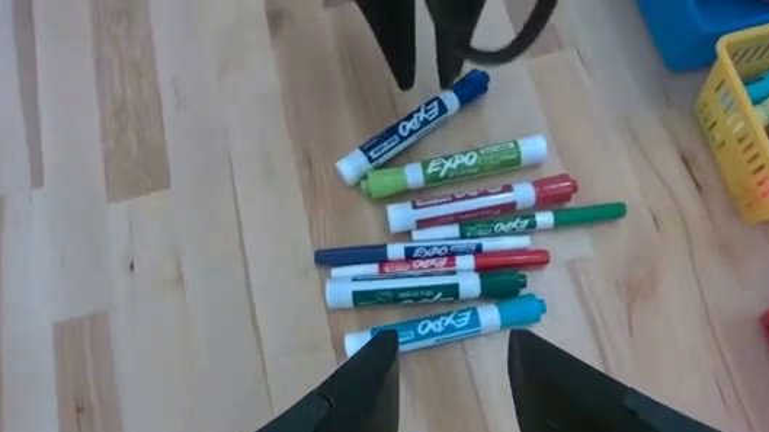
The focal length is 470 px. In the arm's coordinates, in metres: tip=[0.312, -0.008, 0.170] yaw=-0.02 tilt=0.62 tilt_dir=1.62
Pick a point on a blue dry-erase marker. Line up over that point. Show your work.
Blue dry-erase marker: at (393, 140)
Going straight down, the gripper lands at: (440, 371)
Gap right in the picture: about -0.030 m
Gap up in the picture: about 0.146 m
Picture right, in the arm's axes = (cos(yaw), sin(yaw)) = (cos(-0.02), sin(-0.02)) = (1.000, -0.020)
Picture up, in the arm's axes = (-sin(yaw), cos(yaw)) = (0.020, 1.000)
Move = gap right * picture right + gap up * picture up = -0.030 * (1.000, -0.020) + 0.146 * (0.020, 1.000) = (-0.027, 0.147) m
Target = tip + move = (0.312, -0.008) + (-0.027, 0.147) = (0.285, 0.139) m
Distance to move = sqrt((-0.027)^2 + 0.147^2) = 0.149 m
Lined up before the move (within 0.02 m)? 0.149 >= 0.02, so no
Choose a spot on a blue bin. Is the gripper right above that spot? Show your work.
Blue bin: at (686, 53)
Going straight down, the gripper lands at: (440, 371)
Gap right in the picture: about 0.162 m
Gap up in the picture: about 0.202 m
Picture right, in the arm's axes = (cos(yaw), sin(yaw)) = (cos(-0.02), sin(-0.02)) = (1.000, -0.020)
Picture up, in the arm's axes = (-sin(yaw), cos(yaw)) = (0.020, 1.000)
Move = gap right * picture right + gap up * picture up = 0.162 * (1.000, -0.020) + 0.202 * (0.020, 1.000) = (0.166, 0.199) m
Target = tip + move = (0.312, -0.008) + (0.166, 0.199) = (0.478, 0.191) m
Distance to move = sqrt(0.166^2 + 0.199^2) = 0.259 m
Lined up (within 0.02 m)? 0.259 >= 0.02, so no
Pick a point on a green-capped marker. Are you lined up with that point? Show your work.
Green-capped marker: at (570, 217)
Going straight down, the gripper lands at: (440, 371)
Gap right in the picture: about 0.082 m
Gap up in the picture: about 0.095 m
Picture right, in the arm's axes = (cos(yaw), sin(yaw)) = (cos(-0.02), sin(-0.02)) = (1.000, -0.020)
Picture up, in the arm's axes = (-sin(yaw), cos(yaw)) = (0.020, 1.000)
Move = gap right * picture right + gap up * picture up = 0.082 * (1.000, -0.020) + 0.095 * (0.020, 1.000) = (0.084, 0.093) m
Target = tip + move = (0.312, -0.008) + (0.084, 0.093) = (0.396, 0.085) m
Distance to move = sqrt(0.084^2 + 0.093^2) = 0.125 m
Lined up (within 0.02 m)? 0.125 >= 0.02, so no
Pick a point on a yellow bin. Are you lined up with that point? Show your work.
Yellow bin: at (761, 48)
Going straight down, the gripper lands at: (440, 371)
Gap right in the picture: about 0.193 m
Gap up in the picture: about 0.189 m
Picture right, in the arm's axes = (cos(yaw), sin(yaw)) = (cos(-0.02), sin(-0.02)) = (1.000, -0.020)
Picture up, in the arm's axes = (-sin(yaw), cos(yaw)) = (0.020, 1.000)
Move = gap right * picture right + gap up * picture up = 0.193 * (1.000, -0.020) + 0.189 * (0.020, 1.000) = (0.197, 0.185) m
Target = tip + move = (0.312, -0.008) + (0.197, 0.185) = (0.509, 0.177) m
Distance to move = sqrt(0.197^2 + 0.185^2) = 0.270 m
Lined up (within 0.02 m)? 0.270 >= 0.02, so no
